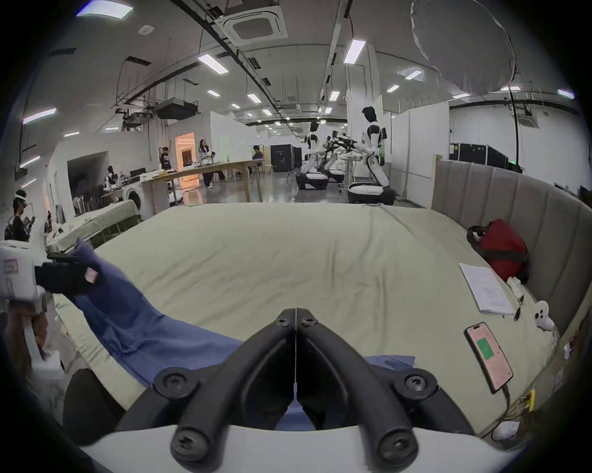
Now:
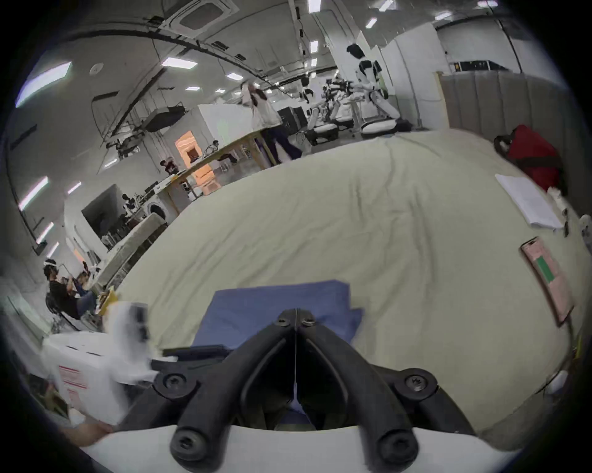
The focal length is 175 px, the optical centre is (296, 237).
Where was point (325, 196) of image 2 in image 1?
[303, 253]
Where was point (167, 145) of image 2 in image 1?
[168, 137]
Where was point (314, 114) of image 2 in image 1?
[311, 161]
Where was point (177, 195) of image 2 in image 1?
[159, 191]
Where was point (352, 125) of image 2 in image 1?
[342, 180]
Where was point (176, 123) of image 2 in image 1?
[184, 120]
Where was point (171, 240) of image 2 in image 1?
[143, 239]
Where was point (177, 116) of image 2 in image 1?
[188, 113]
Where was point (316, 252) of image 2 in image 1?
[287, 305]
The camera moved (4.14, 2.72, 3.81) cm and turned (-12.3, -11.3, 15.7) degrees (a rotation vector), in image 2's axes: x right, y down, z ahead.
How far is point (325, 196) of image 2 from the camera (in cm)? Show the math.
In image 1: (303, 253)
Lens distortion: small
Corrected for the turn = (303, 253) rotated by (12.3, 11.3, -15.7) degrees = (337, 208)
Shift in x = 337 - 325 = 12 px
Pixels from centre = 337 - 296 = 41 px
Depth = (focal length * move right - pixels from centre * move ahead) / shift = (175 * 4.14 - 41 * 3.81) / 12 = (724.5 - 156.21) / 12 = 568.29 / 12 = 47.4 cm
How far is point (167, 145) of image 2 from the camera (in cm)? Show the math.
In image 1: (168, 137)
Lens distortion: too large to triangulate
Depth by eye ≈ 569.2 cm
